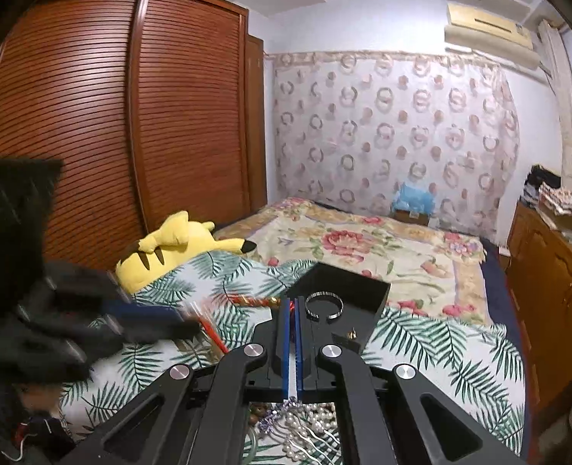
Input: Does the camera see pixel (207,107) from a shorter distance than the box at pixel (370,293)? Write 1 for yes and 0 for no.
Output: 0
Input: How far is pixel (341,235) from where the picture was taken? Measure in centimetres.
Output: 122.9 cm
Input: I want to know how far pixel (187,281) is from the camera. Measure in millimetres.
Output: 441 mm
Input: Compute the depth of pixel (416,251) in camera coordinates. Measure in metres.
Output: 1.046 m
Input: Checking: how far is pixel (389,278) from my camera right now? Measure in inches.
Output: 34.3 in
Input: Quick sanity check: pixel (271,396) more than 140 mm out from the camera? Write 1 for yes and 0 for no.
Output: 0
